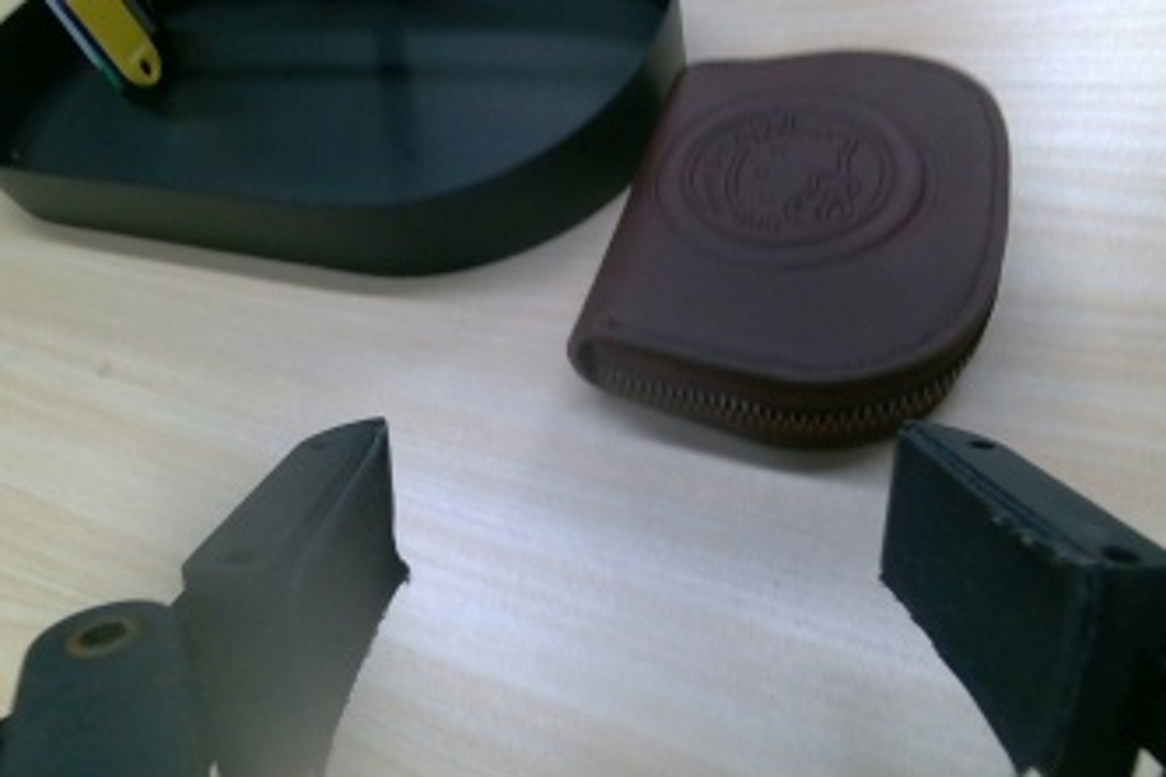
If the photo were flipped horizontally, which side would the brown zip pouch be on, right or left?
Left
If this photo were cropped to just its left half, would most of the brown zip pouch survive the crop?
No
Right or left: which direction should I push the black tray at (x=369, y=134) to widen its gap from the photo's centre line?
Left
